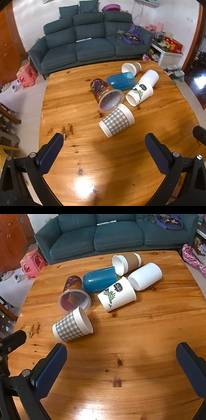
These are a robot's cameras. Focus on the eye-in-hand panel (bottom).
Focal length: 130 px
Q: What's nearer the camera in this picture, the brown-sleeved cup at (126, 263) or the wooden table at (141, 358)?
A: the wooden table
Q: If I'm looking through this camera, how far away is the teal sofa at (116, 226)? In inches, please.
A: 56.7 inches
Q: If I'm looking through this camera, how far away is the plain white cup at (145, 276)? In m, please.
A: 0.355 meters
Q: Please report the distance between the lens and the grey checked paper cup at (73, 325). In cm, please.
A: 26.8 centimeters
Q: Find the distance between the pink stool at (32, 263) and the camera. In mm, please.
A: 1433 millimeters
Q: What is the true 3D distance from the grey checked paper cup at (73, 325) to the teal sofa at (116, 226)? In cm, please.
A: 157.2 centimeters
